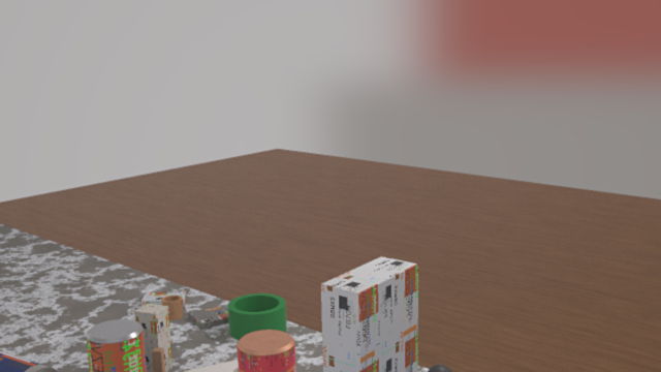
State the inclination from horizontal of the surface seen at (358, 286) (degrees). 1°
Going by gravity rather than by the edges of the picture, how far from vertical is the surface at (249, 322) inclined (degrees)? 0°
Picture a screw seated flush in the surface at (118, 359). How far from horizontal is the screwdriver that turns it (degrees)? 0°
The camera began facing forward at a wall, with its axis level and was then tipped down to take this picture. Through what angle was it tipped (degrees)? 12°
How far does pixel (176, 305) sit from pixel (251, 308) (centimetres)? 13.6 centimeters
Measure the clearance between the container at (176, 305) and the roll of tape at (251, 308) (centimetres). 10.6 centimeters
